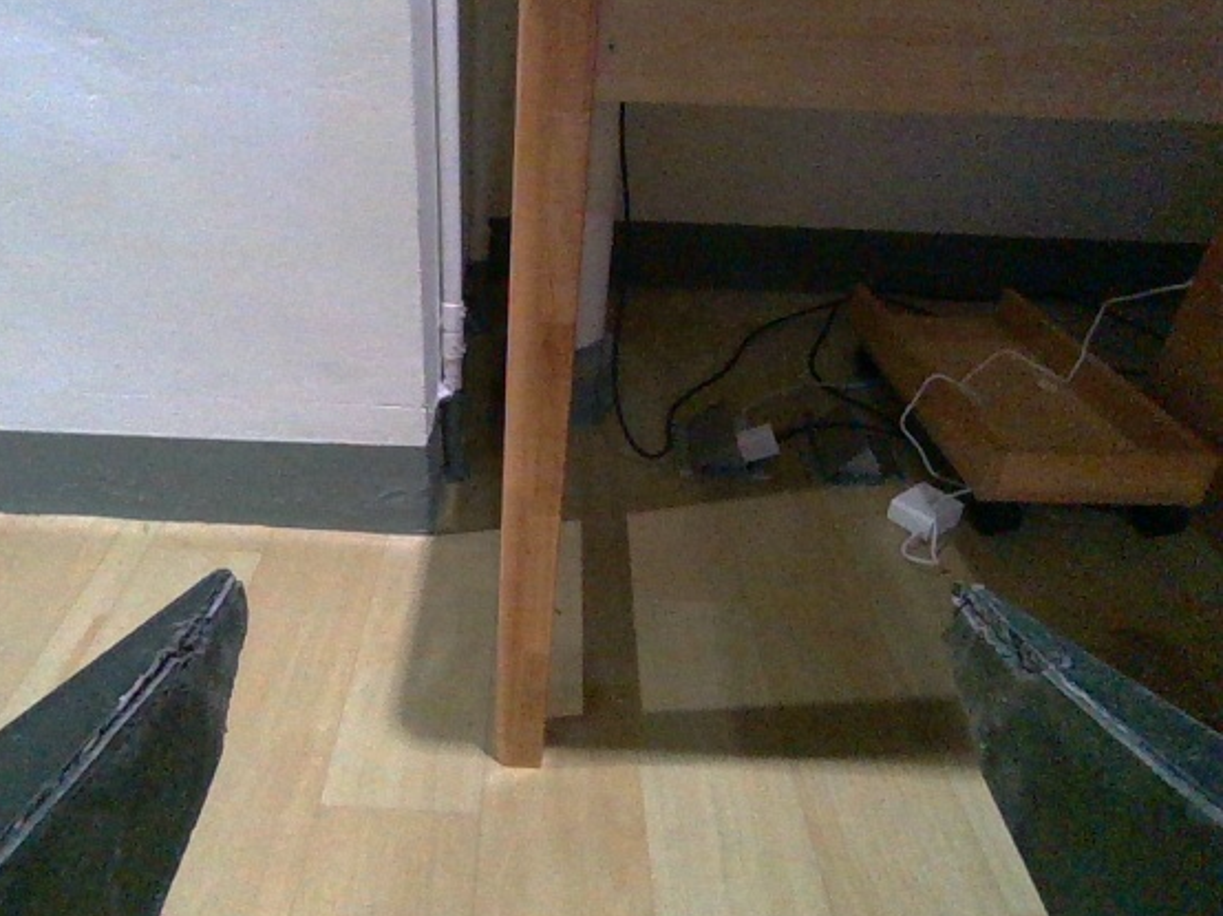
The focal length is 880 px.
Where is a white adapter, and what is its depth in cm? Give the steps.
Location: (921, 510)
Edge pixels: (895, 498), (952, 526)
Apparent span = sqrt((952 - 895)^2 + (526 - 498)^2) = 64 px
Actual span: about 6.6 cm
Distance from the camera = focal length * actual span / apparent span = 880 * 6.6 / 64 = 90.8 cm
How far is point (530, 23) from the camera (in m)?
0.411
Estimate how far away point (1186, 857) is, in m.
0.070
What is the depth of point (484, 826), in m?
0.655
